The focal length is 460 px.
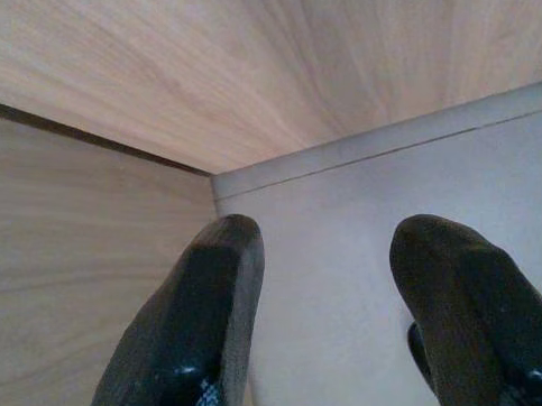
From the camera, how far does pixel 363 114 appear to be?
588 mm

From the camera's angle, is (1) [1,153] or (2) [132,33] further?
(1) [1,153]

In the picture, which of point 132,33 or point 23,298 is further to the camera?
point 23,298

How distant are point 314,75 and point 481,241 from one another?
0.382 metres

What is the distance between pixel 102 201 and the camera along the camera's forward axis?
47.3 cm

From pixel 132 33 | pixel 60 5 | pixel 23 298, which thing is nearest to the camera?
pixel 60 5

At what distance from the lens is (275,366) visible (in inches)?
28.06

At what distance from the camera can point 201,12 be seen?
0.307 meters

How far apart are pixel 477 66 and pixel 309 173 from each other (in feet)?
0.963

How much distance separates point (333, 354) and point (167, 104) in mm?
452

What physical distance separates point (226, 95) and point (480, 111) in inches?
15.83

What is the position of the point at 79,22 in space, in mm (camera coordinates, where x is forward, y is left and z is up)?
(293, 120, 113)

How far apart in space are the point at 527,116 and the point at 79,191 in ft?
1.929

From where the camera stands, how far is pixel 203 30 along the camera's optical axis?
329 millimetres

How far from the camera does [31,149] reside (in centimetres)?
40.4

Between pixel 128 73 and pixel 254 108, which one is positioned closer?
pixel 128 73

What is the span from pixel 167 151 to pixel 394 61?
288mm

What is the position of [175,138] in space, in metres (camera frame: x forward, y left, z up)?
(0.531, 0.109, 0.074)

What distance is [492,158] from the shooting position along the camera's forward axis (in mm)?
638

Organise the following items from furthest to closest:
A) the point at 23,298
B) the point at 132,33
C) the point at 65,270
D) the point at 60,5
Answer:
the point at 65,270 > the point at 23,298 > the point at 132,33 > the point at 60,5

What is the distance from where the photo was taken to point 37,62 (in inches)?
12.88

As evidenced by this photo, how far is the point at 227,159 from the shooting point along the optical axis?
0.661 meters

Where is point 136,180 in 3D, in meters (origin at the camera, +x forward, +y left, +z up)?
(0.537, 0.154, 0.027)
